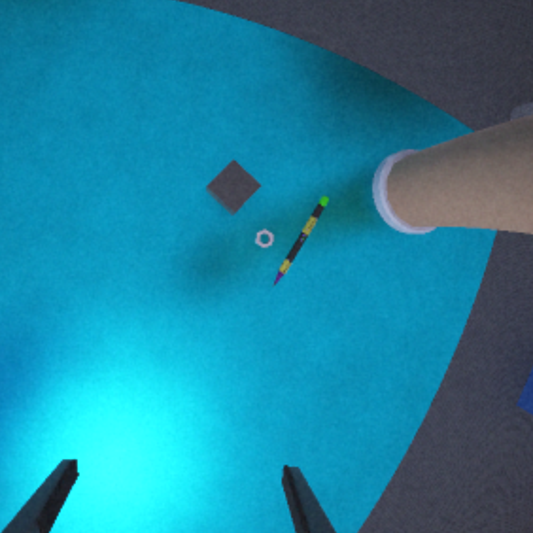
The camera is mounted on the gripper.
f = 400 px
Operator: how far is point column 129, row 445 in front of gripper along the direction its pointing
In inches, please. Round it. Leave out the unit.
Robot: 11
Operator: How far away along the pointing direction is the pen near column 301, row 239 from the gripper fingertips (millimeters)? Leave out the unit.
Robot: 261
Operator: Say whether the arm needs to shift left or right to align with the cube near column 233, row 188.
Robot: right
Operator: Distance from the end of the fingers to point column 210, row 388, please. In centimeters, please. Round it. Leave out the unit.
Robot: 28
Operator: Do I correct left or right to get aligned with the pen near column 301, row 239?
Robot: right
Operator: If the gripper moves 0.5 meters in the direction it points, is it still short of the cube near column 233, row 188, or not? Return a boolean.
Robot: false
